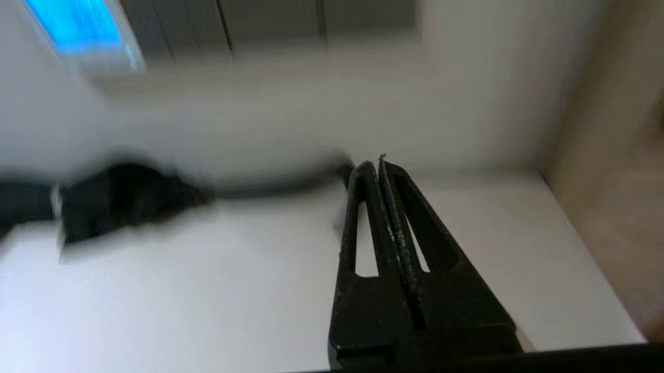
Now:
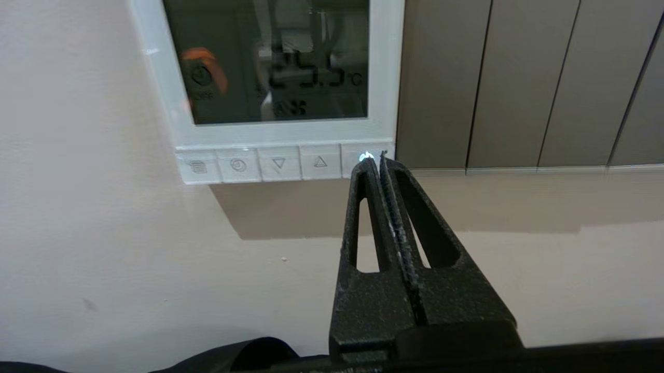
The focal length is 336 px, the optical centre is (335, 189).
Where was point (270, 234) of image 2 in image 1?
[117, 89]
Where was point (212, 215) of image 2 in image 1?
[87, 79]
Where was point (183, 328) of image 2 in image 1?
[99, 145]
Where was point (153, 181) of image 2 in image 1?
[55, 62]
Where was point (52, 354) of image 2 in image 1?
[42, 161]
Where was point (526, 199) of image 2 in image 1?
[225, 67]
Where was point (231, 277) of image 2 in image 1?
[109, 114]
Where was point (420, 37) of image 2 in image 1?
out of view
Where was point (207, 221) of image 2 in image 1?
[86, 83]
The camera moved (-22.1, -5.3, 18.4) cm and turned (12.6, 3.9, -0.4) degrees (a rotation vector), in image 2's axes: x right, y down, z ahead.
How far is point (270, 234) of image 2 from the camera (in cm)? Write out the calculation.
Same point in image 1: (117, 89)
Lens distortion: small
With the camera's turn undone = (117, 89) rotated by (-12.6, -3.9, 0.4) degrees = (93, 161)
Shift in x = 93 - 270 = -177 px
Pixels from centre = 93 - 335 = -242 px
Depth = (focal length × move right - pixels from centre × move ahead) / shift = (336 × (-22.1) - (-242) × 18.4) / (-177) = (-7425.6 - (-4452.8)) / (-177) = -2972.8 / (-177) = 16.8 cm
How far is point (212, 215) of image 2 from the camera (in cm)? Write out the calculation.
Same point in image 1: (87, 79)
Lens distortion: small
With the camera's turn undone = (87, 79) rotated by (-12.6, -3.9, 0.4) degrees = (63, 151)
Shift in x = 63 - 212 = -149 px
Pixels from centre = 63 - 335 = -272 px
Depth = (focal length × move right - pixels from centre × move ahead) / shift = (336 × (-22.1) - (-272) × 18.4) / (-149) = (-7425.6 - (-5004.8)) / (-149) = -2420.8 / (-149) = 16.2 cm
